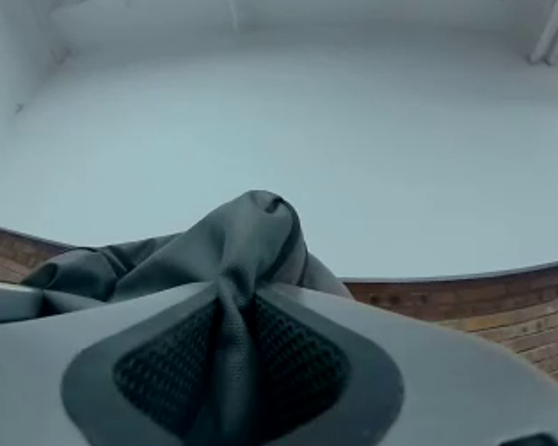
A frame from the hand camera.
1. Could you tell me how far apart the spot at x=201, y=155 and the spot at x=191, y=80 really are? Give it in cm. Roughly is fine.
60 cm.
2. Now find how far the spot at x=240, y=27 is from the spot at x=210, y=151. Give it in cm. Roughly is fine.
109 cm.
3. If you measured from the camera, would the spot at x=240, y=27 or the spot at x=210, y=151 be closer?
The spot at x=210, y=151.
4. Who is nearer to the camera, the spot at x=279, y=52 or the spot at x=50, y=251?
The spot at x=50, y=251.
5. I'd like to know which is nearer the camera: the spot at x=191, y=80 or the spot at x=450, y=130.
The spot at x=450, y=130.
